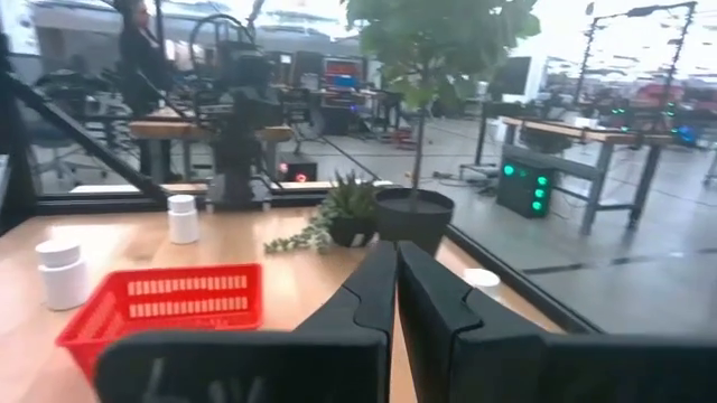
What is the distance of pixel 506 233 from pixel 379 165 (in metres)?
1.889

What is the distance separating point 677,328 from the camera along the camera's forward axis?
76.14 inches

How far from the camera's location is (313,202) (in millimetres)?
781

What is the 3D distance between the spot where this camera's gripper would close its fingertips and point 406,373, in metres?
0.279

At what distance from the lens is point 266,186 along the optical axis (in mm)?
789

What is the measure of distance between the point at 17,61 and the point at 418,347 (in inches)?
31.43

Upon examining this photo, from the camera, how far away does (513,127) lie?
13.553 feet

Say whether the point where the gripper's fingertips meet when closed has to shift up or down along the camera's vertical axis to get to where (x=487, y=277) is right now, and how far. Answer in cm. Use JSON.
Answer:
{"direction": "down", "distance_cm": 6.3}

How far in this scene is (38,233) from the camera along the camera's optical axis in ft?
1.880

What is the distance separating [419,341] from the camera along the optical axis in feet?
0.253

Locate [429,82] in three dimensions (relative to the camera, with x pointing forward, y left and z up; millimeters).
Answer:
(434, -86, 143)

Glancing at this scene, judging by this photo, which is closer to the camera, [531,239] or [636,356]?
[636,356]

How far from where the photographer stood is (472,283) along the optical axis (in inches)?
14.93

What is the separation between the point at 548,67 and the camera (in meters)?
3.836

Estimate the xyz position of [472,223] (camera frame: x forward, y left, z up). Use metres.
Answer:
(3.320, -1.049, -0.201)

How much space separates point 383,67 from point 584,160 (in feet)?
11.699

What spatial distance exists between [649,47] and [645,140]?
3.086 feet

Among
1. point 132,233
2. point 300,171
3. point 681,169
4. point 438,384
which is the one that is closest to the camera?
point 438,384

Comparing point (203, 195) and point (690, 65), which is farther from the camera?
point (690, 65)

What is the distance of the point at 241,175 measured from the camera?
0.725 metres

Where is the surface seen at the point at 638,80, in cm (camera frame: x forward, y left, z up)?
(339.9, -265.1, 114.6)

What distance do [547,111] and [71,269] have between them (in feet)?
14.196

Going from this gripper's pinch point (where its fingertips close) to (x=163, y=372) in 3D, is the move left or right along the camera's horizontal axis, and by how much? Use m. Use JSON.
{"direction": "left", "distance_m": 0.029}

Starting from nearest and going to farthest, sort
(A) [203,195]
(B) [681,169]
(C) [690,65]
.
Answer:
(A) [203,195] → (C) [690,65] → (B) [681,169]

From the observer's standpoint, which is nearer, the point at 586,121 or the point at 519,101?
the point at 586,121

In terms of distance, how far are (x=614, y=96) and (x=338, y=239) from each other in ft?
13.201

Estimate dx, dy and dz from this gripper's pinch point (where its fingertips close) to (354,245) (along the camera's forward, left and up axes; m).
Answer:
(0.490, 0.015, -0.054)
